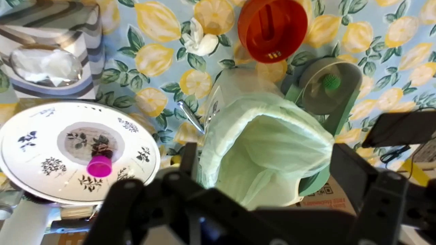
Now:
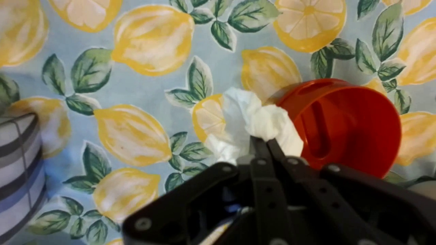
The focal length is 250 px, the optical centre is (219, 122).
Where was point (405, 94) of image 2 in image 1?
[322, 3]
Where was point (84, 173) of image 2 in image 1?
[129, 45]
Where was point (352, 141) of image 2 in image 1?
[286, 31]
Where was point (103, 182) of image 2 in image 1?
[140, 51]
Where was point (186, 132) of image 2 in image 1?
[190, 22]
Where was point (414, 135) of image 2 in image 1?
[324, 29]
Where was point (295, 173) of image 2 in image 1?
on the gripper
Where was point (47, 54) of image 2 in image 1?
out of view
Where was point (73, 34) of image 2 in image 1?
out of view
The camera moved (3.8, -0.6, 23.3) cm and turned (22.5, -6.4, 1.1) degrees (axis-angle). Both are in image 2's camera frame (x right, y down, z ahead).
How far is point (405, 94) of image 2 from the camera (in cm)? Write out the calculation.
Same point in image 1: (322, 3)
Lens distortion: small
Without the rotation = (322, 3) rotated by (-22.5, 6.4, -1.1) degrees = (343, 104)
Parallax in x = 343 − 405 = -62 px
Pixels from centre = 343 − 219 = 124 px
Depth = (focal length × move right − pixels from centre × move ahead) ÷ parallax = (250 × 3.8 − 124 × 23.3) ÷ (-62) = (950 − 2889.2) ÷ (-62) = -1939.2 ÷ (-62) = 31.3 cm
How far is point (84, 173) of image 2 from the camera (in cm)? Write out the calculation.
Same point in image 1: (129, 45)
Lens distortion: small
Without the rotation = (129, 45) rotated by (-22.5, 6.4, -1.1) degrees = (162, 148)
Parallax in x = 162 − 84 = 78 px
Pixels from centre = 162 − 219 = -57 px
Depth = (focal length × move right − pixels from centre × move ahead) ÷ parallax = (250 × 3.8 − (-57) × 23.3) ÷ 78 = (950 − (-1328.1)) ÷ 78 = 2278.1 ÷ 78 = 29.2 cm
